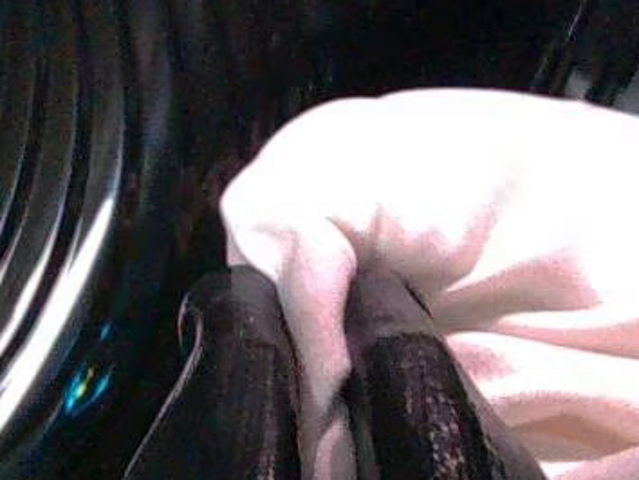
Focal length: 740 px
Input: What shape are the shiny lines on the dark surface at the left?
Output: Curved, like concentric arcs
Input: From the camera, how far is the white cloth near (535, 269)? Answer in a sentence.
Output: Measured from the camera, the white cloth near (535, 269) is 0.098m away.
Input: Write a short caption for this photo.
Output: A robot gripper pinches a white cloth in front of a shiny black surface.
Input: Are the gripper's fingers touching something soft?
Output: Yes, the gripper's fingers are pinching a piece of fabric.
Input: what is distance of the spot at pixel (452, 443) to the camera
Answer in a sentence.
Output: The distance from the camera to the spot at pixel (452, 443) is 0.063m.
